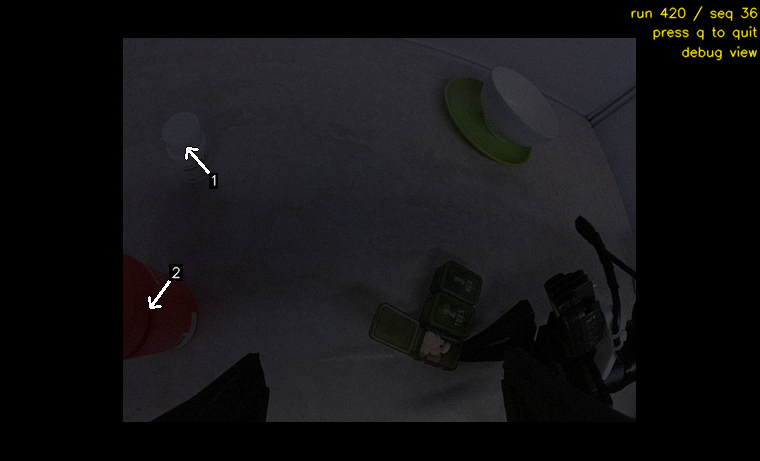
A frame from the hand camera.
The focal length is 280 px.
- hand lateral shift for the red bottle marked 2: Left 10 centimeters.
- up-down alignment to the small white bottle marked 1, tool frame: Up 7 centimeters.
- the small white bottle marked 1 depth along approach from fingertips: 11 centimeters.
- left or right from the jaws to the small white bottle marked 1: Left.
